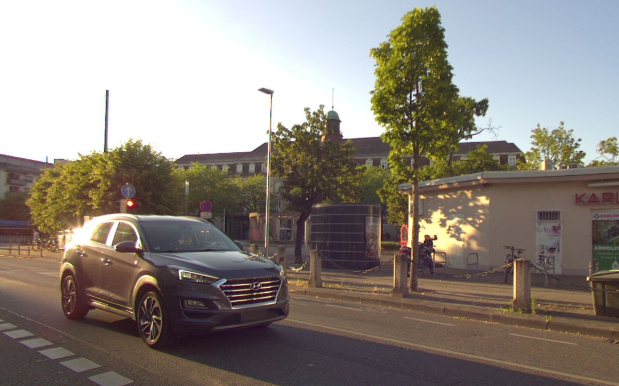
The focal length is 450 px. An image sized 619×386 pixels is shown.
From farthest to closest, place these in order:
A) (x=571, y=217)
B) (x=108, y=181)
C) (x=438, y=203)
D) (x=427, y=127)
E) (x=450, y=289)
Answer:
(x=108, y=181) > (x=438, y=203) > (x=571, y=217) > (x=450, y=289) > (x=427, y=127)

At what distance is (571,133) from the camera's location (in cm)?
3198

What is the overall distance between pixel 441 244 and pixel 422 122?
11.0 metres

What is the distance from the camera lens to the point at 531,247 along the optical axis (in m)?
17.2

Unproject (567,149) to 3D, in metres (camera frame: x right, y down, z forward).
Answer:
(18.15, -3.00, 30.66)

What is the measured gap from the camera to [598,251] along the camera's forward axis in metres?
16.1

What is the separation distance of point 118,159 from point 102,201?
2.73m

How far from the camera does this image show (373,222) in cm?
1799

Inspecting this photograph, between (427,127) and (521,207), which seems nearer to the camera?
(427,127)

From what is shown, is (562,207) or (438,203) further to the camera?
(438,203)

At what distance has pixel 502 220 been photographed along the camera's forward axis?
1778cm

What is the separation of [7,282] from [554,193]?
18.6 meters

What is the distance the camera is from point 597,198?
16168 millimetres

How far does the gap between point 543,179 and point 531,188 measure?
25.8 inches

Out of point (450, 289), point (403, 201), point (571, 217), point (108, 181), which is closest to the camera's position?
point (450, 289)

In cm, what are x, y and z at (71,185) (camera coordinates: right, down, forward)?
(-1732, -51, 3349)

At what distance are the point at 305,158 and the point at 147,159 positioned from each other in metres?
13.8

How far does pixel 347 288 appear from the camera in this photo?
12.2 m

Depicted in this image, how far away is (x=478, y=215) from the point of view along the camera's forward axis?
18540mm

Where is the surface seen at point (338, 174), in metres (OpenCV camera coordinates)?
(1.48, -0.90, 22.37)

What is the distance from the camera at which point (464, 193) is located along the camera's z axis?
19363 mm

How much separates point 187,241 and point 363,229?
11519 millimetres
